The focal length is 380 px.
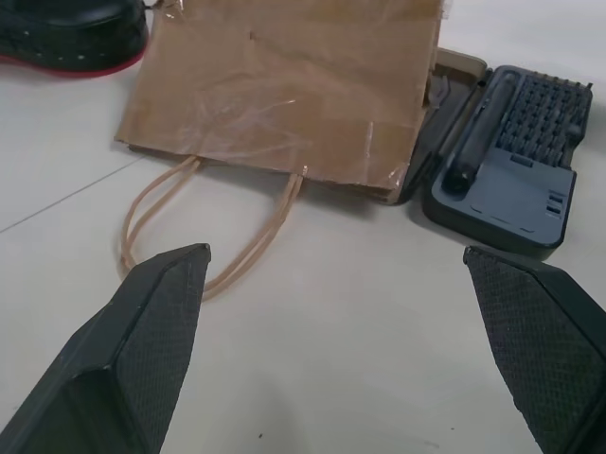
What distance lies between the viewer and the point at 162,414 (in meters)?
0.070

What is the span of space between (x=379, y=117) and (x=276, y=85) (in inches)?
2.86

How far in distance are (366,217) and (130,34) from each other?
27.2cm

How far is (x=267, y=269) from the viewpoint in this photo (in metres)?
0.208

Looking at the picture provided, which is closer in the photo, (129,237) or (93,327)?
(93,327)

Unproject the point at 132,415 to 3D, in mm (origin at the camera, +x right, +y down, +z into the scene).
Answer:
(-28, 31, 61)

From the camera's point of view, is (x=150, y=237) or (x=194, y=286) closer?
(x=194, y=286)

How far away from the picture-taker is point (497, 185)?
0.771ft

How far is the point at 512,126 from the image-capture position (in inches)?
10.61

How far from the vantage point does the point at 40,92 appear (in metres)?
0.320

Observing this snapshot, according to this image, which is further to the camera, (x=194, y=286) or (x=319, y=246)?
(x=319, y=246)

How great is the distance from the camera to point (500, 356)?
0.279 ft

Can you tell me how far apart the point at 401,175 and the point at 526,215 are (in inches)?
3.06

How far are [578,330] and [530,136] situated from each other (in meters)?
0.248

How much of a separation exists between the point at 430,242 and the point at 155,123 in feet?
0.662

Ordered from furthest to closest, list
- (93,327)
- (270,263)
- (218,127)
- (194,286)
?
(218,127)
(270,263)
(194,286)
(93,327)

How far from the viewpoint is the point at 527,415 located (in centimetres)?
7.4

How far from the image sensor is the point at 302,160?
23.8 cm

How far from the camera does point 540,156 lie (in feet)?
0.826

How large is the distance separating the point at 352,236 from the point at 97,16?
0.917 feet

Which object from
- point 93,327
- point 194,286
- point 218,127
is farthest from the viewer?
point 218,127

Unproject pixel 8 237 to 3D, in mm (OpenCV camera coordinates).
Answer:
(-178, 6, 222)

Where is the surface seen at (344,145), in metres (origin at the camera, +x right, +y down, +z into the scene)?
(0.026, -0.052, 0.234)
